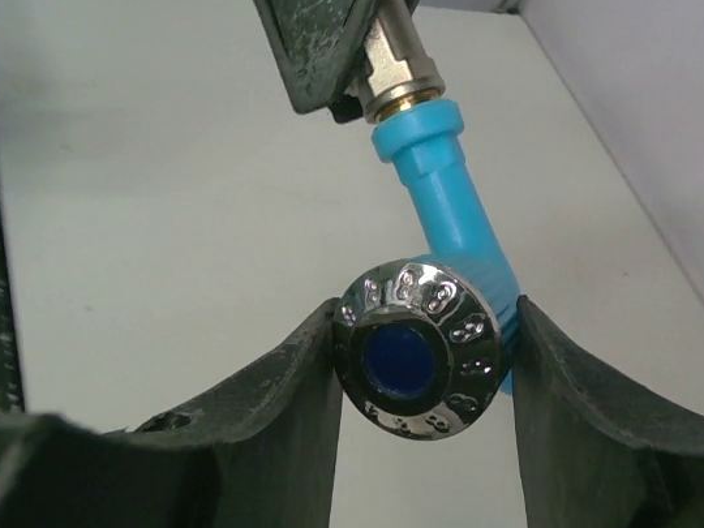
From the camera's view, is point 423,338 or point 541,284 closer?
point 423,338

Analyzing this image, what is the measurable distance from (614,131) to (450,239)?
74.6 centimetres

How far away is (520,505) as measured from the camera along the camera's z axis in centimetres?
46.2

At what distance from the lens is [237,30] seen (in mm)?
648

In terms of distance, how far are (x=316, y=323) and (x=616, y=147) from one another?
789mm

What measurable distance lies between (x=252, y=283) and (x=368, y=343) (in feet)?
1.249

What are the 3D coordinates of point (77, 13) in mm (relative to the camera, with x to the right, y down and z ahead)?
(-266, -247, 588)

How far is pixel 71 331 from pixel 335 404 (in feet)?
1.192

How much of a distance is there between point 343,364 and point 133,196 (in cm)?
42.5

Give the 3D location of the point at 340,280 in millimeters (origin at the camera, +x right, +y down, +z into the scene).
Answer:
(-8, 15, 522)

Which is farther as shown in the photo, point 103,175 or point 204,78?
point 204,78

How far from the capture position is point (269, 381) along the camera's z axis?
0.094 m

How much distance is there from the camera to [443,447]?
0.469m

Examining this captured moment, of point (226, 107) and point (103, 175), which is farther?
point (226, 107)

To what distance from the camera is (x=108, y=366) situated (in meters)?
0.430

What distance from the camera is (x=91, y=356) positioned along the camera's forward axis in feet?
1.413

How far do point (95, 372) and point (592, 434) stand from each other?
16.42 inches

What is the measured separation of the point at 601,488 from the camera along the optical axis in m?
0.065

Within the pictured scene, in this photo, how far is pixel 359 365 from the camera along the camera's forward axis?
12.7 cm

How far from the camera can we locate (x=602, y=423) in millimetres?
70

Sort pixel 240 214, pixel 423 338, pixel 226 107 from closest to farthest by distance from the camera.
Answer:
pixel 423 338
pixel 240 214
pixel 226 107

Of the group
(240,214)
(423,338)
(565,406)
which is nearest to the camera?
(565,406)

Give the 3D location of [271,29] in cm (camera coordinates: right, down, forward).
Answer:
(-2.1, -6.4, 15.7)
